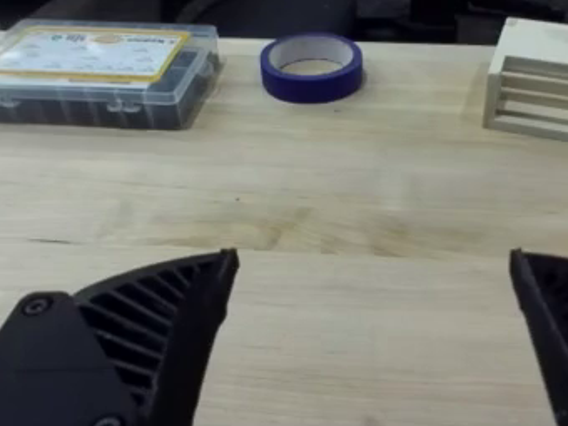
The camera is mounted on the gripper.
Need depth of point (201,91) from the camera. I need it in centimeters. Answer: 56.2 cm
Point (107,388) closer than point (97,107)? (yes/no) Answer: Yes
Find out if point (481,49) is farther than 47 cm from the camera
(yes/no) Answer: Yes
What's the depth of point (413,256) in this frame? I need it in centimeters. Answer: 39.6 cm
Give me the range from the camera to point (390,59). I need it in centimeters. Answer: 60.4 cm
